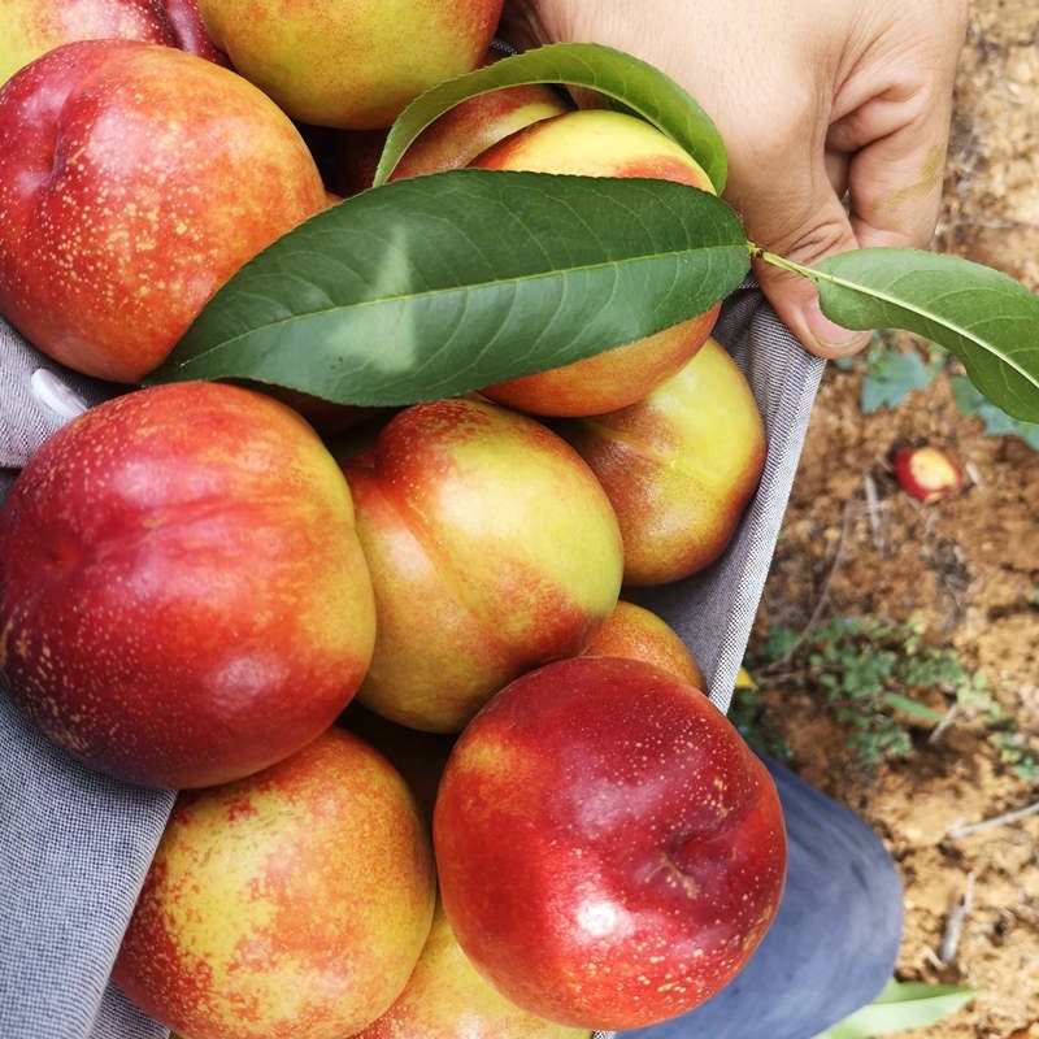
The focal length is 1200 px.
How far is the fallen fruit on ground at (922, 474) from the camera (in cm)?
61.5
